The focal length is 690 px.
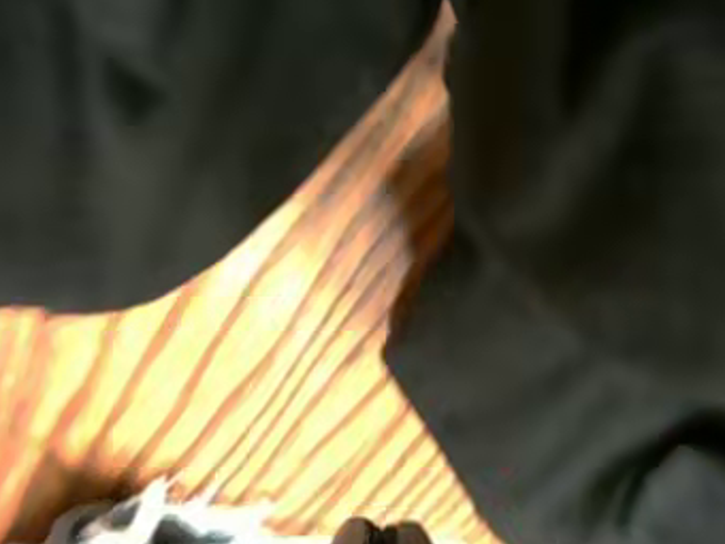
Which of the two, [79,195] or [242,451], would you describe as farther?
[242,451]

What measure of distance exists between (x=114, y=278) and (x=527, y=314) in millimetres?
79

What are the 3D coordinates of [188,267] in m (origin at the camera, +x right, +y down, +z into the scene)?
(-0.033, -0.001, 0.132)

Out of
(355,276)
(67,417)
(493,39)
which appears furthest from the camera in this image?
(67,417)

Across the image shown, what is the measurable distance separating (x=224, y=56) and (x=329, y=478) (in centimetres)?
9.9

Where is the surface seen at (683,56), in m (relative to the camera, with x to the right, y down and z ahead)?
(0.048, -0.032, 0.103)

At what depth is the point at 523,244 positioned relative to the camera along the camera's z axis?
0.12m

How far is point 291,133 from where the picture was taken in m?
0.12

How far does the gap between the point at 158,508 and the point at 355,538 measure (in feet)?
0.33

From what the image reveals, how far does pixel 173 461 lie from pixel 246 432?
2.2 centimetres

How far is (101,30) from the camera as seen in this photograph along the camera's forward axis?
0.11 metres

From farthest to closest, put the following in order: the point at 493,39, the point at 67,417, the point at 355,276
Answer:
the point at 67,417 > the point at 355,276 > the point at 493,39

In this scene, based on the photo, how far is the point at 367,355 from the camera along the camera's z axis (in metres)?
0.14

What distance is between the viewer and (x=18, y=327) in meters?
0.14

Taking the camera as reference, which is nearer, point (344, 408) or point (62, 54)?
point (62, 54)

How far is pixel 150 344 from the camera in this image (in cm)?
14.5

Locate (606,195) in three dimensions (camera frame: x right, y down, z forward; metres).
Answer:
(0.041, -0.013, 0.114)

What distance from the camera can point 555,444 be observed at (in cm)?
14.6

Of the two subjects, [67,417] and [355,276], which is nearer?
[355,276]

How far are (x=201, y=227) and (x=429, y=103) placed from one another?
0.05 meters

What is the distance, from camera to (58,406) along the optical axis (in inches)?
6.20

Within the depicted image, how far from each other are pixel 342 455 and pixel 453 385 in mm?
35

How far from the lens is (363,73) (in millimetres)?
109
